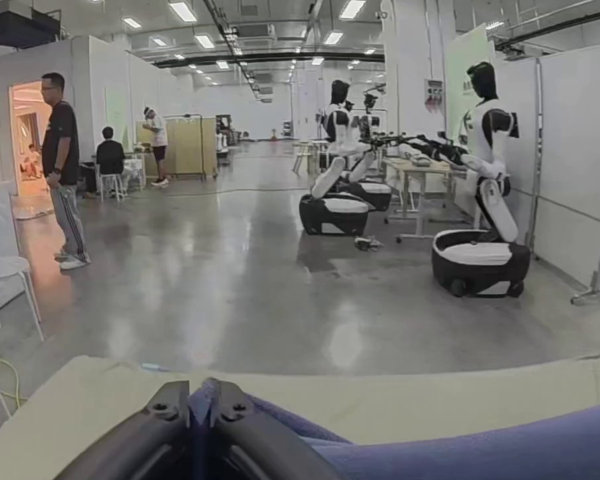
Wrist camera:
In the real scene, the spot at pixel (147, 358) and the spot at pixel (60, 132) are separated by 1.9 m, point to point.
Of the spot at pixel (147, 358) and the spot at pixel (448, 27), the lower depth value goes to the spot at pixel (147, 358).
In camera coordinates, the spot at pixel (60, 132) has a depth of 2.4 m.
Of the two, the spot at pixel (171, 348) and the spot at pixel (114, 151), the one nearest the camera is the spot at pixel (171, 348).
Going straight from the spot at pixel (448, 27) to the spot at pixel (440, 149) covers 4.5 m.
Straight-line distance, the spot at pixel (436, 218) to the spot at pixel (114, 151): 4.9 m.
